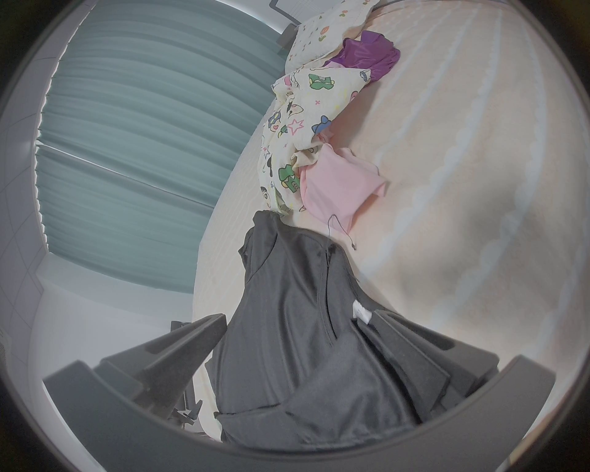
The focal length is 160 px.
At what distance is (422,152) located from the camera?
129mm

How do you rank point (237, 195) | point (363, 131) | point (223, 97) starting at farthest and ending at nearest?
point (223, 97), point (237, 195), point (363, 131)

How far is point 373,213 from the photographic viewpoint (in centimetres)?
16.2

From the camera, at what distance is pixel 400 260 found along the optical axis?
0.128 meters

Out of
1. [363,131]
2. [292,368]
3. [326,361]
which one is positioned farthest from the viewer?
[363,131]

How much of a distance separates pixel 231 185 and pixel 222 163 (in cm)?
58.4

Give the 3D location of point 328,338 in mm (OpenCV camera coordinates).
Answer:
(37, 113, 155)

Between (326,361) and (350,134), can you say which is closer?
(326,361)

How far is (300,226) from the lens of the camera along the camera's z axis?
0.848 ft

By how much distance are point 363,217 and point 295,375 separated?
0.216m

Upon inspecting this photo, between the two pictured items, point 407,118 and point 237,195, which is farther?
point 237,195

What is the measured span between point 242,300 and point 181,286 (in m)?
2.312

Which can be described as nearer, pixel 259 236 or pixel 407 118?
pixel 407 118

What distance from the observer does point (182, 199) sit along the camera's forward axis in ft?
4.406

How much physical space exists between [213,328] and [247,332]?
256 millimetres

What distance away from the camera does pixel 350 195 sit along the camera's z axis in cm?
15.7

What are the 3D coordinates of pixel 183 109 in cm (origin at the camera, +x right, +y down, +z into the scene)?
(-88.1, -99.7, 89.0)

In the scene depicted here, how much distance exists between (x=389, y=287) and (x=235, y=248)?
1.421 ft

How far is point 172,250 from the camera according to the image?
162.2cm

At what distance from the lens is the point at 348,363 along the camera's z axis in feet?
0.414

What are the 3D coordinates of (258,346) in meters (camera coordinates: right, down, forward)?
(-0.063, 0.195, 0.242)

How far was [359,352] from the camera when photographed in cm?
12.5

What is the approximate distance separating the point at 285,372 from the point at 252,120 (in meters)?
1.571
